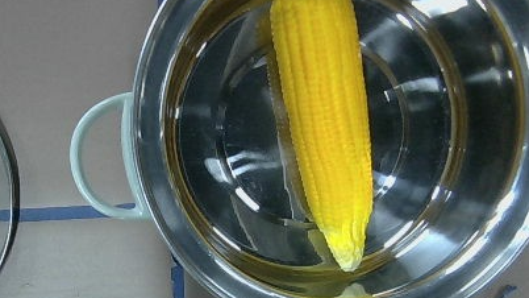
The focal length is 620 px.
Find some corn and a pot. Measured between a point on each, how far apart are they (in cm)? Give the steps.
Corn: at (313, 19), depth: about 36.2 cm
Pot: at (469, 86), depth: about 38.3 cm
Offset in the image plane: about 10.7 cm
Depth offset = 38.3 - 36.2 = 2.1 cm
Total distance = sqrt(offset in the image plane^2 + depth offset^2) = sqrt(10.7^2 + 2.1^2) = 10.9 cm
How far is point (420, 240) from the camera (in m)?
0.402
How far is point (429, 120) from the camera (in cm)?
41.9
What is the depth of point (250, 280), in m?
0.352
